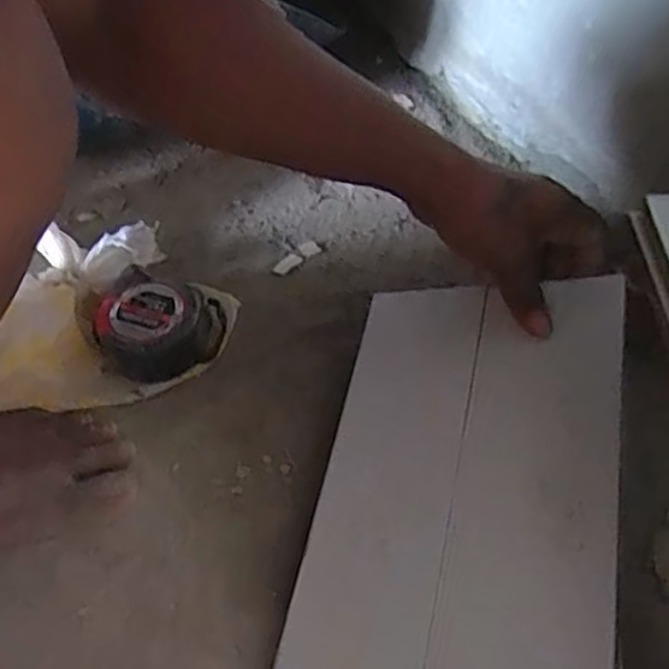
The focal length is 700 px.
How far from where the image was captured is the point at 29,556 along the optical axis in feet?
1.440

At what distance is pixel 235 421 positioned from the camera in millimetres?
492

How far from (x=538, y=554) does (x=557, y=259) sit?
17.8cm

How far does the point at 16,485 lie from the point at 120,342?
115 mm

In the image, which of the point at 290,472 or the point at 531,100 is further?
the point at 531,100

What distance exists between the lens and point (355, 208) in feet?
2.094

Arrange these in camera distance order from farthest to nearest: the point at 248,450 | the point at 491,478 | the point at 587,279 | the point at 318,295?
1. the point at 318,295
2. the point at 248,450
3. the point at 587,279
4. the point at 491,478

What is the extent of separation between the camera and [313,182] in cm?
65.1

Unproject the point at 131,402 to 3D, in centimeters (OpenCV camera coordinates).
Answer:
(-14.3, 4.8, 49.5)

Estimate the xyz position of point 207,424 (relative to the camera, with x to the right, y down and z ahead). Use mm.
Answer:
(-89, 63, 492)

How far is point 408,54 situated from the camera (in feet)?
2.531

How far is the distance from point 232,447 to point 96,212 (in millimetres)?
273

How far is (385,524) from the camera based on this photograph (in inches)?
16.32

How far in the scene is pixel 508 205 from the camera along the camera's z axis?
0.402 meters

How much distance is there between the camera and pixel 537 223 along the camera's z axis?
404mm

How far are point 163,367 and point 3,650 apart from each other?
0.657ft

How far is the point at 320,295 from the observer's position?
1.866ft

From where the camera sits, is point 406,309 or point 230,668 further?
point 406,309

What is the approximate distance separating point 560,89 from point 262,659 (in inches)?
18.72

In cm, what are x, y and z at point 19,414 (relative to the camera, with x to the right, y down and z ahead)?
(-21.0, 5.3, 46.7)

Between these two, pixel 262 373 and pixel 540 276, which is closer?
pixel 540 276

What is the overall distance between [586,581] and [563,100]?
0.399m

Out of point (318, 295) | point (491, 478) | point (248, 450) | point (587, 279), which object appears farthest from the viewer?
point (318, 295)
